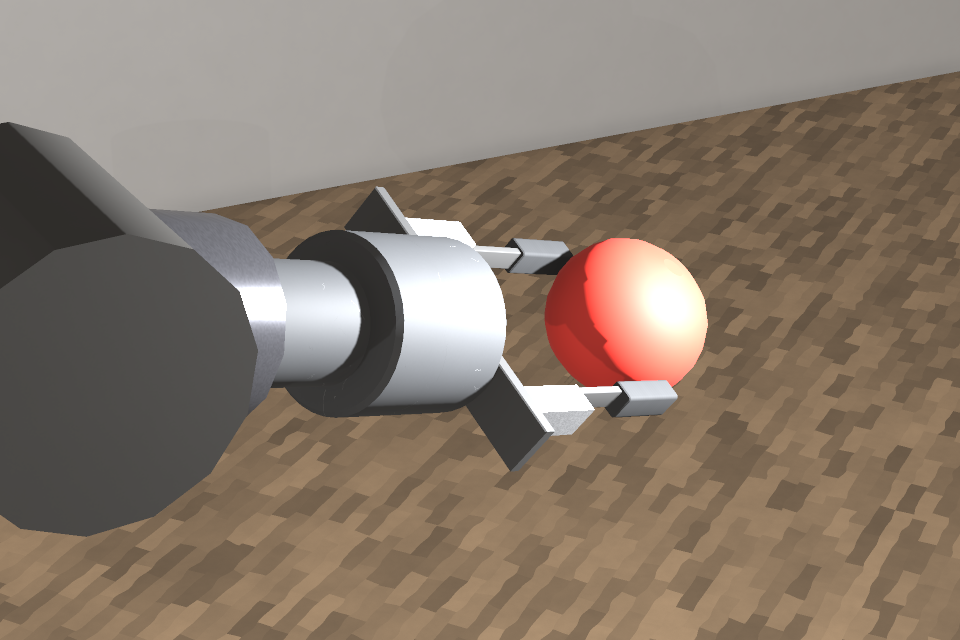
is the surface at (713, 175) further away than 5 m from cam
A: No B: Yes
Answer: A
Next, the distance between the surface at (525, 262) and the surface at (1, 470).
A: 0.64 m B: 0.33 m
Answer: B
Checking: how far is the surface at (917, 561) from my camera right now?
A: 2.34 m B: 1.59 m C: 3.44 m
Answer: A
Guess how far the surface at (491, 137) is from the lens.
A: 6.25 m B: 3.54 m
Answer: B
Depth reading at the surface at (1, 470)?
A: 1.07 m B: 0.54 m
Answer: B
I'm trying to figure out if the surface at (525, 262) or the surface at (652, 234) is closer to the camera. Which?
A: the surface at (525, 262) B: the surface at (652, 234)
Answer: A
Can you measure the surface at (98, 194) to the surface at (917, 561)?
A: 3.10 m B: 1.92 m C: 1.19 m
Answer: B
